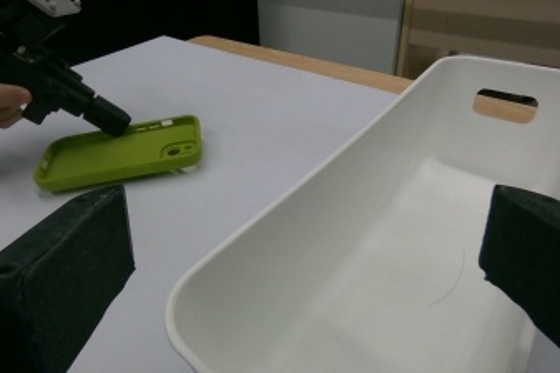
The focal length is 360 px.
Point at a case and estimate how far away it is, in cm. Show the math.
Location: (120, 150)
Opposite edges: (36, 169), (199, 140)
Apparent size = sqrt((199 - 36)**2 + (169 - 140)**2) = 166 px
Physical size ~ 15.2 cm
Depth = focal length * physical size / apparent size = 360 * 15.2 / 166 = 33.0 cm
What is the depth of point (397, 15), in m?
1.387
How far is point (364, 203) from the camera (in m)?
0.234
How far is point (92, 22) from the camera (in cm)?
108.5
